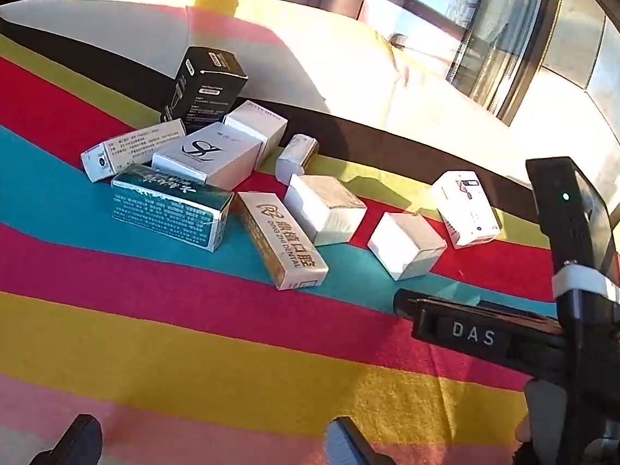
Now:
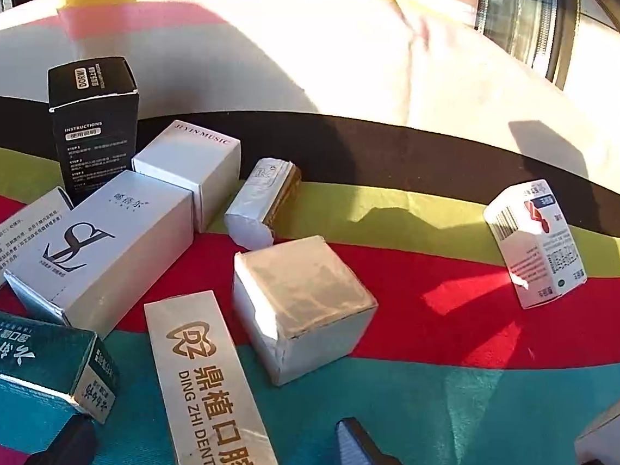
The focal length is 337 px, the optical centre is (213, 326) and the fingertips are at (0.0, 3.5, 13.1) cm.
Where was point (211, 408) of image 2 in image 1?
[288, 237]
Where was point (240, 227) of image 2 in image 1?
[285, 167]
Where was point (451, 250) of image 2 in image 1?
[406, 206]
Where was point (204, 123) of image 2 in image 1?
[264, 106]
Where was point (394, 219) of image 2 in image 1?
[370, 184]
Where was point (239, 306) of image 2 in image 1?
[289, 203]
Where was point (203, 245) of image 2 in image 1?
[258, 177]
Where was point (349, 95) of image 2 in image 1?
[351, 106]
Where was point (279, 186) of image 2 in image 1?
[309, 149]
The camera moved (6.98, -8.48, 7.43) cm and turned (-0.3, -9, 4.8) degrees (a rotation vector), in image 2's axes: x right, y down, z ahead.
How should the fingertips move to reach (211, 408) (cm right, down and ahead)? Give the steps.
In image 1: (288, 237)
Lens distortion: small
Without the rotation = (288, 237) rotated by (0.3, 9, -4.8) degrees = (338, 222)
Shift in y = 222 - 408 = -186 px
Pixels from centre = 222 - 326 = -104 px
Depth = (focal length * move down - pixels from centre * move ahead) / shift = (337 * (-8.48) - (-104) * 7.43) / (-186) = (-2857.76 - (-772.72)) / (-186) = -2085.04 / (-186) = 11.2 cm
Right of the camera = (x - centre x) * depth / focal length = (211 - 213) * 11.2 / 337 = -0.1 cm
Down from the camera = (y - centre y) * depth / focal length = (408 - 326) * 11.2 / 337 = 2.7 cm
From the fingertips = (right, down, depth) - fingertips = (-0.1, 2.7, 11.2) - (0.0, 3.5, 13.1) = (-0.1, -0.8, -1.9) cm
Between the fingers? maybe
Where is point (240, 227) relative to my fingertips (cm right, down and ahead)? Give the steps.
In image 1: (285, 167)
Lens distortion: too large to triangulate
Depth ~ 15.4 cm
Right of the camera ~ 1.3 cm
Down from the camera ~ -4.7 cm
From the fingertips = (right, down, depth) - fingertips = (1.3, -4.7, 15.4) - (0.0, 3.5, 13.1) = (1.3, -8.2, 2.3) cm
Between the fingers? no
